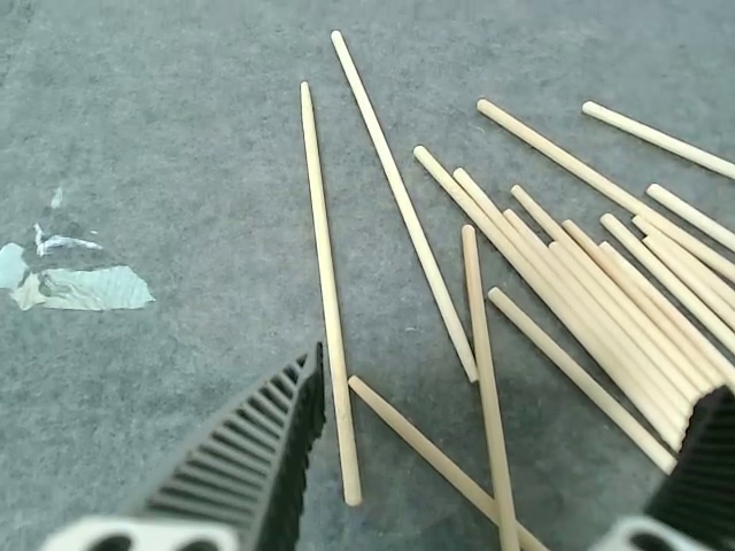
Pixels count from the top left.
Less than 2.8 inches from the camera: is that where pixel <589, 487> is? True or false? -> false
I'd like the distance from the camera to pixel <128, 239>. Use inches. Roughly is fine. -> Roughly 7 inches from the viewpoint.
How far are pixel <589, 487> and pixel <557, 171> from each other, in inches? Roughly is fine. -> About 4 inches, straight-line.
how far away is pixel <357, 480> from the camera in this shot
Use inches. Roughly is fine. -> Approximately 6 inches.
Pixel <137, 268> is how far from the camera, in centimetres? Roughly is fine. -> I'd estimate 17 centimetres.
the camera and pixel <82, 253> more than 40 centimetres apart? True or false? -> false
